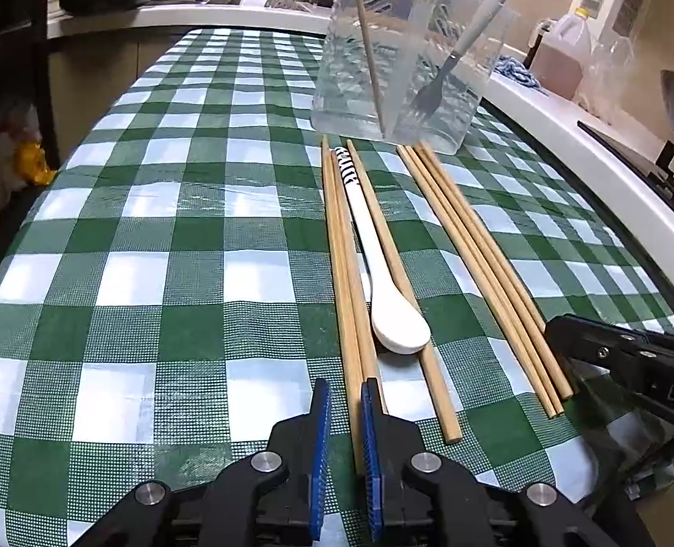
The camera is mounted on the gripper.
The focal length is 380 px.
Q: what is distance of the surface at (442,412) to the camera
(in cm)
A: 13.0 cm
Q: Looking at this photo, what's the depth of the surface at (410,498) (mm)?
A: 69 mm
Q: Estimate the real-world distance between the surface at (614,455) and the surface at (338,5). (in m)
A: 0.336 m
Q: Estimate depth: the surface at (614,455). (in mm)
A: 129 mm
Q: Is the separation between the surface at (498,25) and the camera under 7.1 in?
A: no
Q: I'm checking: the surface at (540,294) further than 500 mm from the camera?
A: no
